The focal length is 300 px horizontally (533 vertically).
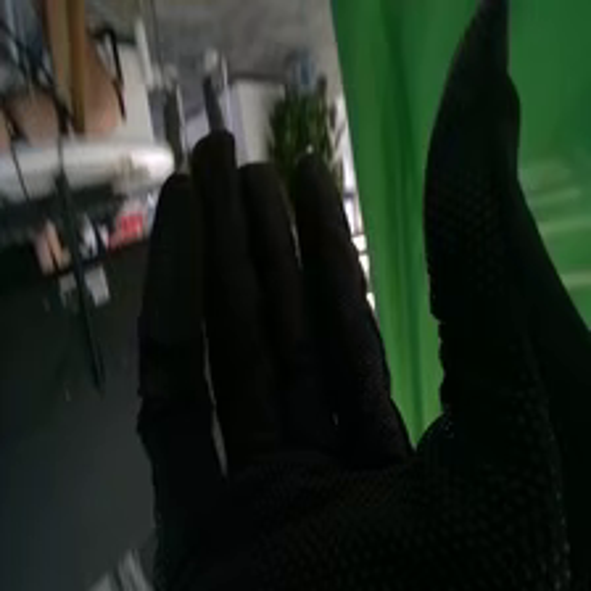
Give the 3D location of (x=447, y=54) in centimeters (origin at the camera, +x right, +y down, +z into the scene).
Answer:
(56.4, -51.1, 112.2)

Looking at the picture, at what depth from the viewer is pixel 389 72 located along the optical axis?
1.253 m

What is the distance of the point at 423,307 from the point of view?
1285mm

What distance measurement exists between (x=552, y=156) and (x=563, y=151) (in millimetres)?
27

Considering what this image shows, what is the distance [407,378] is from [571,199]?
2.217 ft

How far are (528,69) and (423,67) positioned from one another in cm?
34.5

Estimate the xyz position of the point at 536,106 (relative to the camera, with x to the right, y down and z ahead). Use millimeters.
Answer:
(812, -357, 1005)

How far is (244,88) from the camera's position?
284.6 cm

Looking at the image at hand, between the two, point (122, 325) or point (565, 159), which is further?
point (565, 159)

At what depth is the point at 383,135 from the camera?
1.289 m

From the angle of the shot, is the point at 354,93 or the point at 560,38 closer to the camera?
the point at 560,38

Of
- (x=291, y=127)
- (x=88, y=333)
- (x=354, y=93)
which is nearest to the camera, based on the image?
(x=88, y=333)

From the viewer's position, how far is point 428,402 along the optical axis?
129.6cm

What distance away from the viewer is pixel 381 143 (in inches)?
51.15

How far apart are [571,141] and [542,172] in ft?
0.286

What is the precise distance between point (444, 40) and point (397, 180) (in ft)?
1.105

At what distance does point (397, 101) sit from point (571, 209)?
0.639 m

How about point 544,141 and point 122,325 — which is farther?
point 544,141

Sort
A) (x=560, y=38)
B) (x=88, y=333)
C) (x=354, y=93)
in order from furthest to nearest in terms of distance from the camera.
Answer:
(x=354, y=93) > (x=560, y=38) > (x=88, y=333)

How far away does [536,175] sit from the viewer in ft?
3.379

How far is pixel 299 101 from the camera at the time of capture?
280.4 cm

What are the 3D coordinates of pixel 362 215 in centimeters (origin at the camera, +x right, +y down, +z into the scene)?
(29.7, -20.3, 137.4)

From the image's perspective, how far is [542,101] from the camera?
99.7 cm
